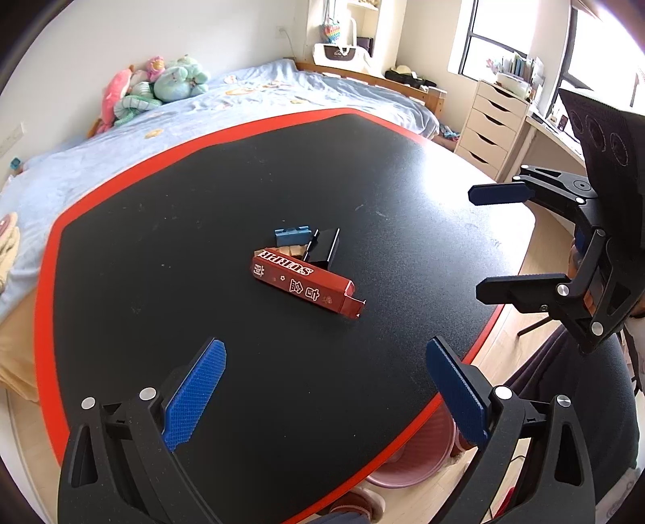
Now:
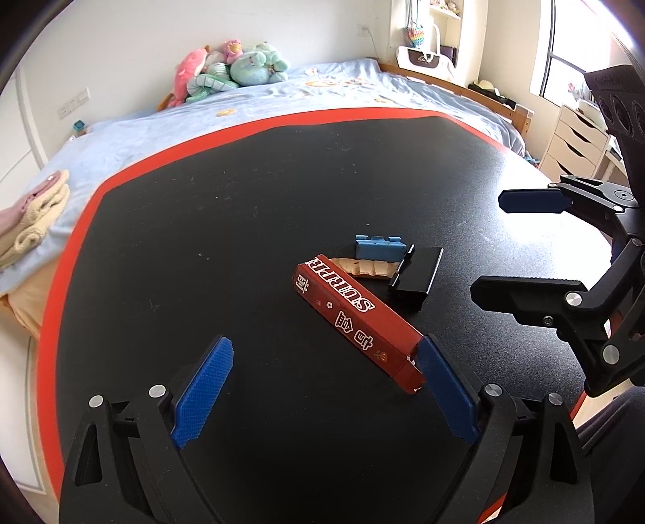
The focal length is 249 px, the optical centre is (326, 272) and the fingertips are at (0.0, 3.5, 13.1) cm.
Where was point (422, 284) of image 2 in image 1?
[324, 255]
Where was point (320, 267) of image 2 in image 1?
[269, 255]
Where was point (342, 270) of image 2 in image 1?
[283, 254]
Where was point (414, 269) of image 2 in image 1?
[319, 246]
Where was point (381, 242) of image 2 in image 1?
[293, 231]
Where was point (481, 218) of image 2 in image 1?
[379, 199]
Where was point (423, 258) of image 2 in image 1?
[325, 237]
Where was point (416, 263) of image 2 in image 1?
[320, 242]
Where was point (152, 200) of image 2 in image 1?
[108, 229]
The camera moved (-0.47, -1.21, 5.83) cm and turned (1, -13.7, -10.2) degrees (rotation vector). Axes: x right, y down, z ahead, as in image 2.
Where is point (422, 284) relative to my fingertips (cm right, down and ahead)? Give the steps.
Same point in image 1: (324, 255)
Lens distortion: too large to triangulate
Depth ~ 13.3 cm
Right of the camera ~ 5.5 cm
Down from the camera ~ 0.7 cm
Offset = (right, down, depth) - fingertips = (5.5, 0.7, 13.3) - (0.0, 3.5, 13.1) = (5.5, -2.8, 0.2) cm
Between the fingers? no
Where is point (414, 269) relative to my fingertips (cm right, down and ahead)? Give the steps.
Same point in image 1: (319, 246)
Lens distortion: too large to triangulate
Depth ~ 14.5 cm
Right of the camera ~ 5.4 cm
Down from the camera ~ -0.2 cm
Offset = (right, down, depth) - fingertips = (5.4, -0.2, 14.5) - (0.0, 3.5, 13.1) = (5.4, -3.7, 1.4) cm
Between the fingers? no
